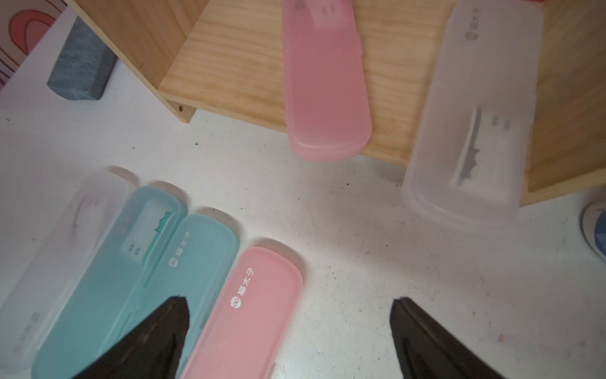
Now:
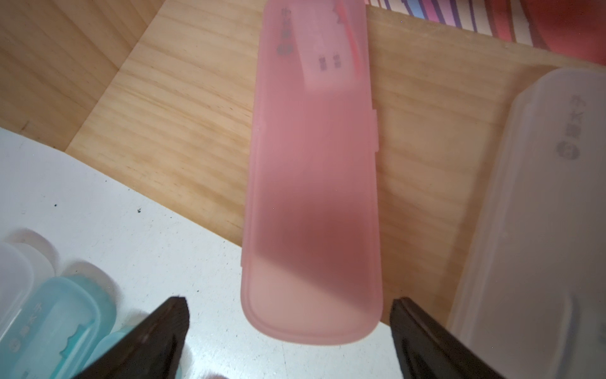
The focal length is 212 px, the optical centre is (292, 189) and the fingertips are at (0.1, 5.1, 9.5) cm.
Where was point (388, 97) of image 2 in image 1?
[367, 31]
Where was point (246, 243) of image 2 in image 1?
[288, 110]
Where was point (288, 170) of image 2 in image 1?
[308, 71]
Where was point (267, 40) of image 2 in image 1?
[288, 2]
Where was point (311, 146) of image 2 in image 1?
[321, 57]
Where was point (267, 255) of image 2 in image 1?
[301, 114]
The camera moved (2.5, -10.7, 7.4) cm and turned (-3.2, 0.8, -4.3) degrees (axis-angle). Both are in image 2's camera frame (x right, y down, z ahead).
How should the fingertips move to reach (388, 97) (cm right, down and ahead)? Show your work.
Match in image 1: (367, 31)
Lens distortion: small, but non-square pixels can throw off triangulation
Estimated depth ≈ 15.0 cm
Right of the camera ≈ 6.8 cm
Down from the camera ≈ -6.1 cm
From the fingertips = (right, down, depth) - fingertips = (6.8, -6.1, 15.0) - (0.1, 5.1, 9.5) = (6.7, -11.2, 5.5) cm
Would closing now pinch that exact spot? no
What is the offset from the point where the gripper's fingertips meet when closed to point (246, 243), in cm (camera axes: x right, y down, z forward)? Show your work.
Match in image 1: (288, 110)
Lens distortion: small, but non-square pixels can throw off triangulation
Estimated depth ≈ 12.1 cm
Right of the camera ≈ -2.6 cm
Down from the camera ≈ 2.9 cm
From the fingertips = (right, down, depth) - fingertips = (-2.6, 2.9, 12.1) - (0.1, 5.1, 9.5) = (-2.7, -2.2, 2.6) cm
Would closing now pinch that exact spot? no
